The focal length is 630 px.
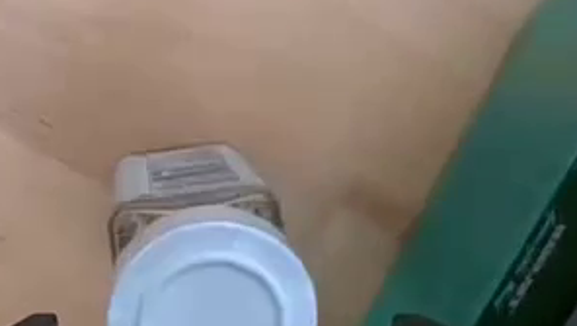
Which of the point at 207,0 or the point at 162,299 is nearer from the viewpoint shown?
the point at 162,299

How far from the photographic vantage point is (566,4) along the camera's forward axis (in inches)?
9.01

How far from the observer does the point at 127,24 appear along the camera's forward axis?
21.3 centimetres

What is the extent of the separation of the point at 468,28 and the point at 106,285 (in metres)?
0.159

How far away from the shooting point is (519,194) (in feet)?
0.661

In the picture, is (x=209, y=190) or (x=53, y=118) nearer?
(x=209, y=190)

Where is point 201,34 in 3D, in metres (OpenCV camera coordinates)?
(-0.031, -0.044, 0.220)

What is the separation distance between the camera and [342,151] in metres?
0.239

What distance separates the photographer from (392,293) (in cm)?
24.9

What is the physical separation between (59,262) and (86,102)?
6.1 centimetres

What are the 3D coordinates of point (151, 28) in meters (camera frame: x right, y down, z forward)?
(-0.047, -0.046, 0.215)

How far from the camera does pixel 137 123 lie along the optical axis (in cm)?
22.0

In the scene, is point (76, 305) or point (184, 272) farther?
point (76, 305)

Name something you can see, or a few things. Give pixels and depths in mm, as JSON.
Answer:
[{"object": "white-lidded jar", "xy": [211, 307], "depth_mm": 126}, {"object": "teal bin", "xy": [552, 244], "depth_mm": 191}]

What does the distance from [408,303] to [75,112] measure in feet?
0.452

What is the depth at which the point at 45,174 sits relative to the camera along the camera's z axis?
0.708 ft

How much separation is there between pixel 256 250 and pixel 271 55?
115 millimetres

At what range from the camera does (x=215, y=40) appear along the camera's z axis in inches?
8.70
